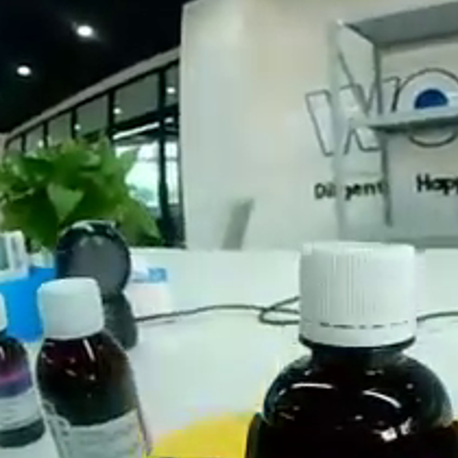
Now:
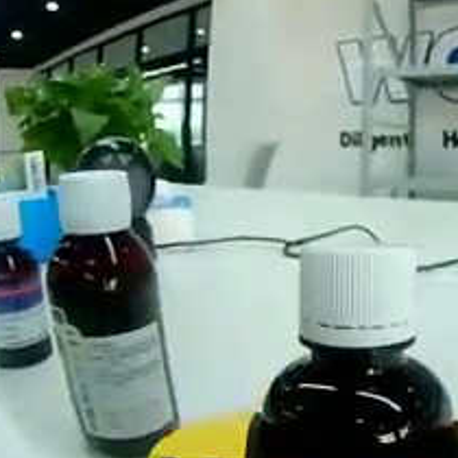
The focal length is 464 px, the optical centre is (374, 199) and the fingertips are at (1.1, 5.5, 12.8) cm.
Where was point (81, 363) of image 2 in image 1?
[73, 448]
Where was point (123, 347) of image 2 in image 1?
[108, 433]
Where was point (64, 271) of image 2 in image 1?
[49, 369]
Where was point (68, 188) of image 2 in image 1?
[46, 298]
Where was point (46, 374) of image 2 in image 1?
[41, 452]
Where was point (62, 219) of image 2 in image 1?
[43, 321]
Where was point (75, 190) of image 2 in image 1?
[52, 301]
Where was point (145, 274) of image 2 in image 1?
[121, 369]
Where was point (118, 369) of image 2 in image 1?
[106, 452]
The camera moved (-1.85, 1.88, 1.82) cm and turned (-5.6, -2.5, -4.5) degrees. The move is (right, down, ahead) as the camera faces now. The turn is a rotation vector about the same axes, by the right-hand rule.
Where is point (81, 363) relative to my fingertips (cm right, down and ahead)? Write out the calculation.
Same point in image 1: (73, 448)
Lens distortion: too large to triangulate
Estimated depth ≈ 14.1 cm
Right of the camera ≈ -11.0 cm
Down from the camera ≈ 6.1 cm
Offset = (right, down, depth) − fingertips = (-11.0, 6.1, 14.1) − (1.1, 5.5, 12.8) = (-12.1, 0.6, 1.3) cm
Is that point where the fingertips would close? no
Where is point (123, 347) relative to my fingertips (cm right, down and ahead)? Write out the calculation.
Same point in image 1: (108, 433)
Lens distortion: too large to triangulate
Estimated depth ≈ 14.8 cm
Right of the camera ≈ -9.3 cm
Down from the camera ≈ 5.5 cm
Offset = (right, down, depth) − fingertips = (-9.3, 5.5, 14.8) − (1.1, 5.5, 12.8) = (-10.4, 0.0, 2.0) cm
Is that point where the fingertips would close? no
